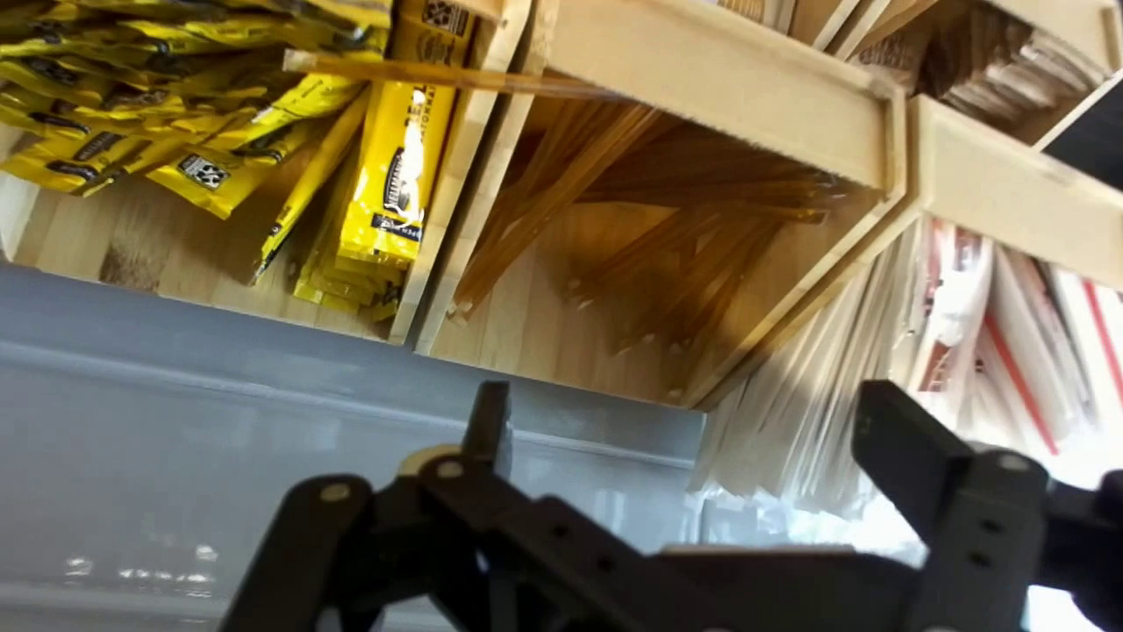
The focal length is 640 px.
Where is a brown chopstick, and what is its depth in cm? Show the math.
Pixel: (465, 77)
Endpoints: (284, 60), (626, 96)
Size in the image = √((626 - 284)² + (96 - 60)²) = 344 px
Physical size ≈ 10.9 cm
Depth = focal length · physical size / size in the image = 640 · 10.9 / 344 = 20.3 cm
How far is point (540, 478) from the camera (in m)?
0.371
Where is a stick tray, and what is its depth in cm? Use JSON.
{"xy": [720, 79], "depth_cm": 24.0}
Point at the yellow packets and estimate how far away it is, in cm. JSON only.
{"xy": [220, 115], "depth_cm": 21.9}
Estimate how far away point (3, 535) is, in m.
0.277
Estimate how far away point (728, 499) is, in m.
0.396
